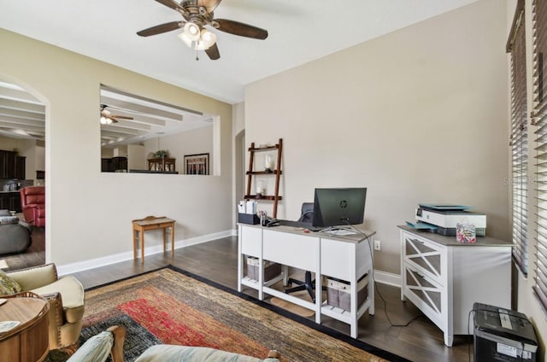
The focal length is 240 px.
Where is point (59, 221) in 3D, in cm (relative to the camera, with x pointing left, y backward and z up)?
(278, -314, -53)

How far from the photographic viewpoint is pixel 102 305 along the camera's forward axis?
2355 millimetres

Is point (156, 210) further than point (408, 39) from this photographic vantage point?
Yes

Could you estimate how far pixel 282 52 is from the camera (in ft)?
11.1

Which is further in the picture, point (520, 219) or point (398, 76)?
point (398, 76)

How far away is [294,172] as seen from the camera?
3.82m

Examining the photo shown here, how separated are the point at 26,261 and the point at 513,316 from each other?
5556 mm

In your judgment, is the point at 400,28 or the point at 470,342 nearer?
the point at 470,342

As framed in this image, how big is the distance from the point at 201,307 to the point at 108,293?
3.68 feet

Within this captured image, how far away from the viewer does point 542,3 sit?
3.85 feet

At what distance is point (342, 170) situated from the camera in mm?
3285

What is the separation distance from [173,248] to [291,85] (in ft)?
10.9

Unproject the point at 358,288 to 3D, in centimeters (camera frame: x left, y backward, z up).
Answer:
(-71, -201, -89)

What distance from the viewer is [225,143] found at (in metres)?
5.32

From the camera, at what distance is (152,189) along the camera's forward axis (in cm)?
413

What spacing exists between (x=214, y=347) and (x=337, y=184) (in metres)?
2.34

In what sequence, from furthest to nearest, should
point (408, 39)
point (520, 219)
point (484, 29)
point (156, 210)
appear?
point (156, 210) → point (408, 39) → point (484, 29) → point (520, 219)

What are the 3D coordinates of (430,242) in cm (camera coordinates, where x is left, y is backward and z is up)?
(-128, -198, -51)

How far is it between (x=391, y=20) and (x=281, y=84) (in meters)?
1.74

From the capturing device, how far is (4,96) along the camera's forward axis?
4.15 metres

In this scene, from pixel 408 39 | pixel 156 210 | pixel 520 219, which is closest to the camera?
pixel 520 219

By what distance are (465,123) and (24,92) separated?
6.61m

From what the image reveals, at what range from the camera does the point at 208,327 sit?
201 cm
